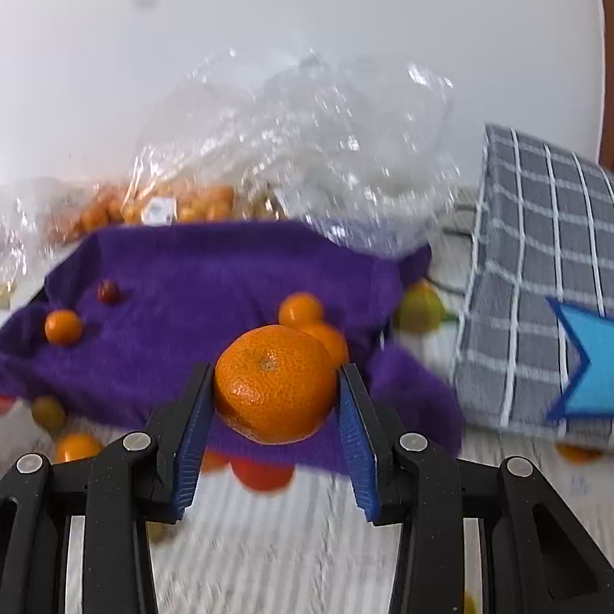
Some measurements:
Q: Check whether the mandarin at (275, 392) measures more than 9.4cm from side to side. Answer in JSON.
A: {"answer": false}
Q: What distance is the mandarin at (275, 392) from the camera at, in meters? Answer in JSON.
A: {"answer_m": 0.103}
